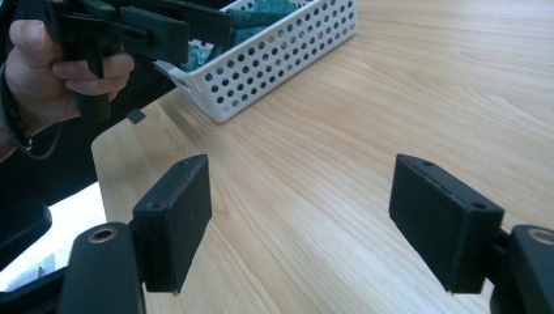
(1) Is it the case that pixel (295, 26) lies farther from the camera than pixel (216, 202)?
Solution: Yes.
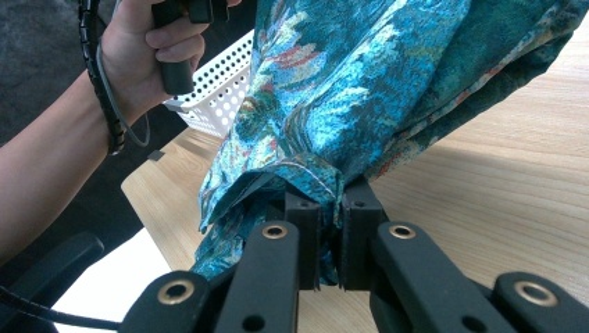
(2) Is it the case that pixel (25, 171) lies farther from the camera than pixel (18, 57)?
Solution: No.
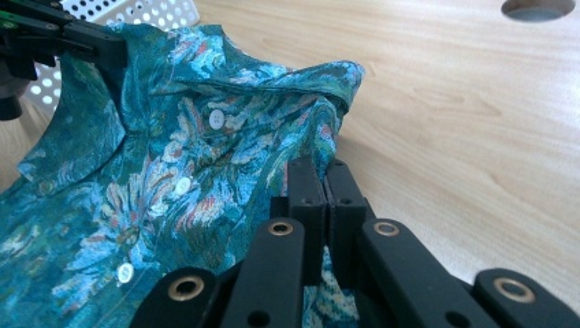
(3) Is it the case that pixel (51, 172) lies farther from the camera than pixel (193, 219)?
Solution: Yes.
